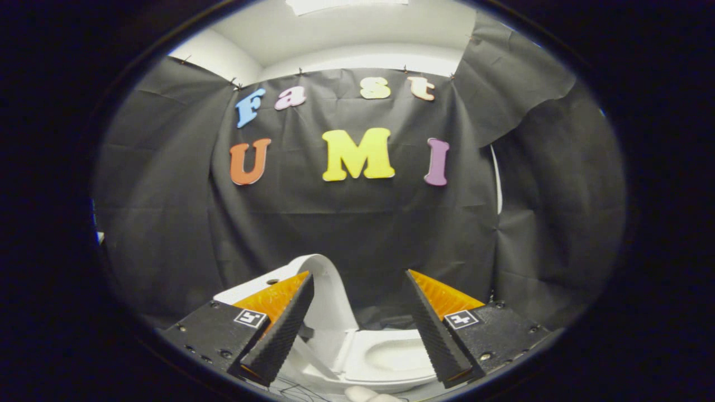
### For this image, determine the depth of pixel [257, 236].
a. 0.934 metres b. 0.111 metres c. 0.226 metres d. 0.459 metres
a. 0.934 metres

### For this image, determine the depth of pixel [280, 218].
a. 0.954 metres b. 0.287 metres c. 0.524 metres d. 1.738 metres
a. 0.954 metres

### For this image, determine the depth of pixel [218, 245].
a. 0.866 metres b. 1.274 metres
a. 0.866 metres

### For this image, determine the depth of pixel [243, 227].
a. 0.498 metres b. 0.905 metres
b. 0.905 metres

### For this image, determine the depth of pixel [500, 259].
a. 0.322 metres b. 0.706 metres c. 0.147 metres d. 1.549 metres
b. 0.706 metres

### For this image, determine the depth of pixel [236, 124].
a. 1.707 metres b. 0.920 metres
b. 0.920 metres

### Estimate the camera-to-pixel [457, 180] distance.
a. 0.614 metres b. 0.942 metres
b. 0.942 metres

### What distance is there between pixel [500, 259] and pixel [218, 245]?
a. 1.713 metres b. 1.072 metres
a. 1.713 metres

